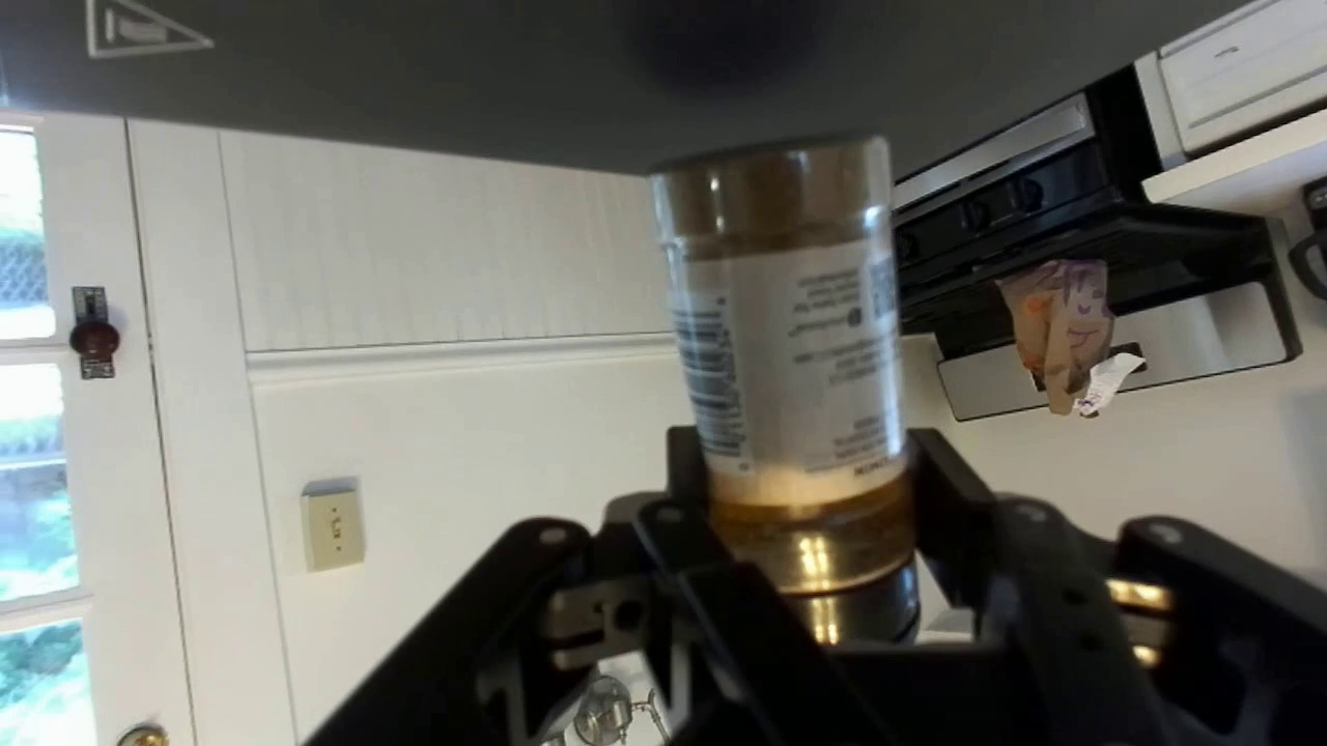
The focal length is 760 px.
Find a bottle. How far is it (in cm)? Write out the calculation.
Location: (771, 213)
Endpoints: (767, 147), (818, 592)
Size in the image = √((818 − 767)² + (592 − 147)²) = 448 px
Physical size ≈ 7.5 cm
Distance from the camera = focal length × physical size ÷ size in the image = 760 × 7.5 ÷ 448 = 12.7 cm
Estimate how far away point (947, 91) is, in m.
0.17
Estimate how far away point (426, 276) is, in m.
1.36
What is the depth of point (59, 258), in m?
1.06
